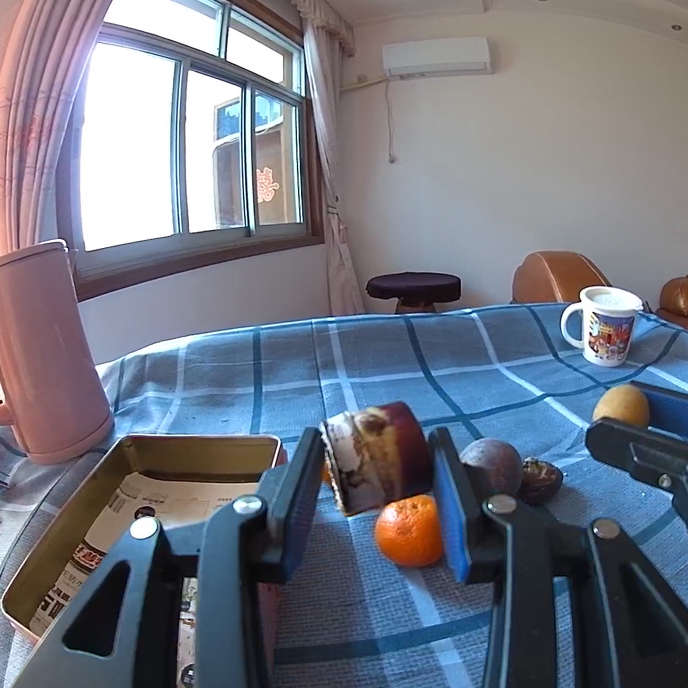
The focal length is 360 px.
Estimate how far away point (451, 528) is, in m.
0.079
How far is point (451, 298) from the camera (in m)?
2.153
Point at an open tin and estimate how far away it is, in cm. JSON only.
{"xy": [95, 531], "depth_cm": 17.4}
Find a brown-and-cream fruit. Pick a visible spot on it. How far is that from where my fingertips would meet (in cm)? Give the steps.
Where the fingertips would meet: pixel (374, 440), depth ≈ 13.1 cm
Brown-and-cream fruit: pixel (374, 456), depth ≈ 10.2 cm
Forward = object depth − fingertip depth = 10.2 − 13.1 = -2.9 cm
Right of the fingertips ≈ 0.0 cm
Down from the fingertips ≈ -0.2 cm
Straight-line distance = √(forward² + right² + down²) = √((-2.9)² + 0.0² + (-0.2)²) = 2.9 cm
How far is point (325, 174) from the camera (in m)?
2.226
